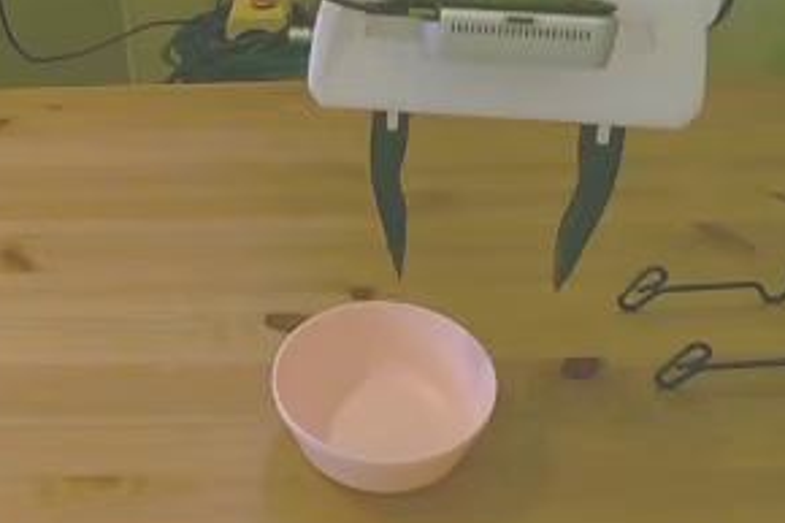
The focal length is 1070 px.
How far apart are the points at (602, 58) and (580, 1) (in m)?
0.03
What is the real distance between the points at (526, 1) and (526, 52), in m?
0.03
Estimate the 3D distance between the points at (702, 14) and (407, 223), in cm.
18.1
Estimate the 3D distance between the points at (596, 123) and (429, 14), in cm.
10.4
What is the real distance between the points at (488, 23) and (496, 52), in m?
0.01
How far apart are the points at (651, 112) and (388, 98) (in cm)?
13.0
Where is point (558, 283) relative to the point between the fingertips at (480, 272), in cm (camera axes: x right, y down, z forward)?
3.9, 0.4, -1.7
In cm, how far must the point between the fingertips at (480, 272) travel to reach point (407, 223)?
5.3
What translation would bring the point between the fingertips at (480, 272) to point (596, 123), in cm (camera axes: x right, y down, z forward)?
5.0, -8.1, -4.5
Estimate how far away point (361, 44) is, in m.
0.55
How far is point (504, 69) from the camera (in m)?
0.54
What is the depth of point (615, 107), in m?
0.54
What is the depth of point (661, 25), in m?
0.52
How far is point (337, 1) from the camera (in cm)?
53.6
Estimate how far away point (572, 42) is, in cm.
53.3
